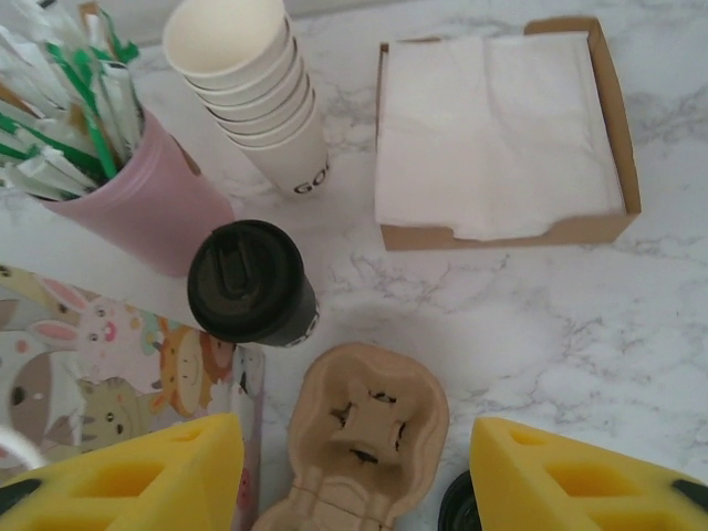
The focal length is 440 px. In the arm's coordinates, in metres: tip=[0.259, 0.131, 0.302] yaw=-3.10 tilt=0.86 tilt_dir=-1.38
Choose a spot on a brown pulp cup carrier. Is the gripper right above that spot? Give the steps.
Brown pulp cup carrier: pixel (370, 420)
Going straight down, the gripper lands at: (413, 445)
Offset right in the picture ≈ -0.035 m
Offset up in the picture ≈ 0.018 m
Picture right, in the arm's axes = (cos(yaw), sin(yaw)) = (cos(-3.10), sin(-3.10)) = (-0.999, -0.042)
Picture up, in the arm's axes = (-sin(yaw), cos(yaw)) = (0.042, -0.999)
Move = offset right × picture right + offset up × picture up = -0.035 × (-0.999, -0.042) + 0.018 × (0.042, -0.999) = (0.036, -0.017) m
Goal = tip + move = (0.259, 0.131) + (0.036, -0.017) = (0.295, 0.114) m
Distance to move = √(0.036² + (-0.017)²) = 0.040 m
Lined up (within 0.02 m)? 0.040 ≥ 0.02, so no
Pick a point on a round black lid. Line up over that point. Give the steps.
Round black lid: pixel (247, 271)
Going straight down, the gripper lands at: (413, 445)
Offset right in the picture ≈ -0.106 m
Offset up in the picture ≈ 0.112 m
Picture right, in the arm's axes = (cos(yaw), sin(yaw)) = (cos(-3.10), sin(-3.10)) = (-0.999, -0.042)
Picture up, in the arm's axes = (-sin(yaw), cos(yaw)) = (0.042, -0.999)
Move = offset right × picture right + offset up × picture up = -0.106 × (-0.999, -0.042) + 0.112 × (0.042, -0.999) = (0.111, -0.107) m
Goal = tip + move = (0.259, 0.131) + (0.111, -0.107) = (0.370, 0.024) m
Distance to move = √(0.111² + (-0.107)²) = 0.154 m
Lined up before the move (within 0.02 m)? 0.154 ≥ 0.02, so no
